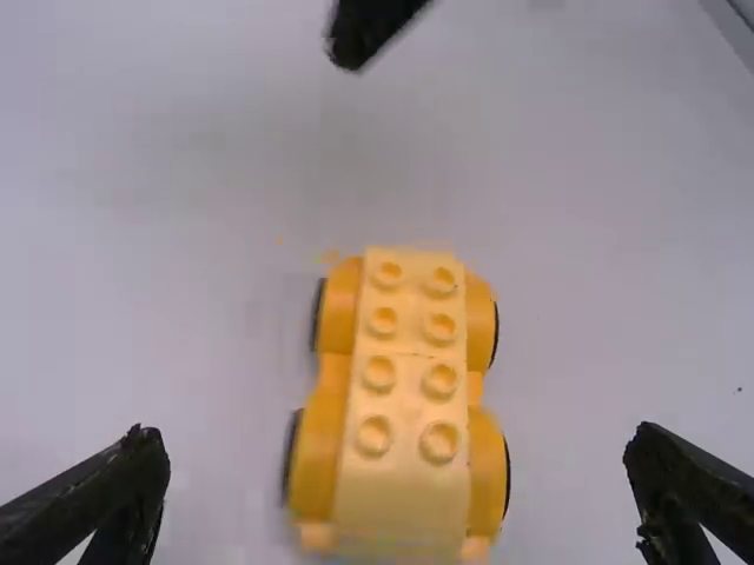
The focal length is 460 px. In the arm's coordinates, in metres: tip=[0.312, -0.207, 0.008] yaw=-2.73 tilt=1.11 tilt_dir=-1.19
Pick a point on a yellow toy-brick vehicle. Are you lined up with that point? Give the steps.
Yellow toy-brick vehicle: at (409, 401)
Going straight down, the gripper lands at: (386, 470)
Error right in the picture ≈ 0.006 m
Error up in the picture ≈ 0.017 m
Picture right, in the arm's axes = (cos(yaw), sin(yaw)) = (cos(-2.73), sin(-2.73)) = (-0.916, -0.400)
Picture up, in the arm's axes = (-sin(yaw), cos(yaw)) = (0.400, -0.916)
Move = error right × picture right + error up × picture up = 0.006 × (-0.916, -0.400) + 0.017 × (0.400, -0.916) = (0.001, -0.018) m
Target = tip + move = (0.312, -0.207) + (0.001, -0.018) = (0.313, -0.225) m
Length of the move = √(0.001² + (-0.018)²) = 0.018 m
Lined up (within 0.02 m)? 0.018 < 0.02, so yes
